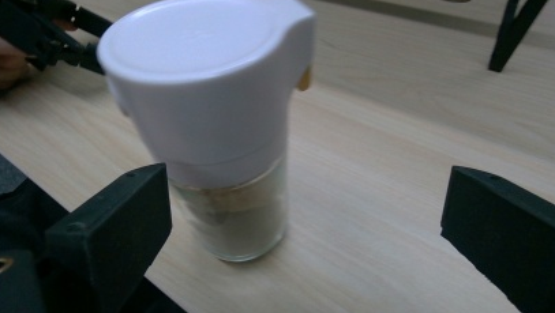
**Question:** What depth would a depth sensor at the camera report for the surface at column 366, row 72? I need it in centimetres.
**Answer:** 33.0 cm.

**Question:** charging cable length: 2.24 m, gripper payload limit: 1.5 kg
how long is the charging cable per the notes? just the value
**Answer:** 2.24 m

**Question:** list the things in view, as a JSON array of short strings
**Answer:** ["clear container with white top", "light wood table", "black gripper jaws", "black mechanical part at upper left", "black leg or stand at upper right"]

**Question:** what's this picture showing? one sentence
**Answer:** A clear container with a large white top stands on a light wood-grain surface, with two black gripper jaws at the left and right edges of the frame.

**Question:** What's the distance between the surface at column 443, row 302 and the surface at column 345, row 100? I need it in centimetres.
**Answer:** 19.3 cm.

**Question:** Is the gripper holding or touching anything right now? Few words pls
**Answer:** No, nothing between the jaws

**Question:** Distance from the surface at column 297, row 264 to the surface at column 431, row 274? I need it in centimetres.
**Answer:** 8.6 cm.

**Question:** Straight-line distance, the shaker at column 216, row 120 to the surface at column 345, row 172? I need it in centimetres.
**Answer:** 15.5 cm.

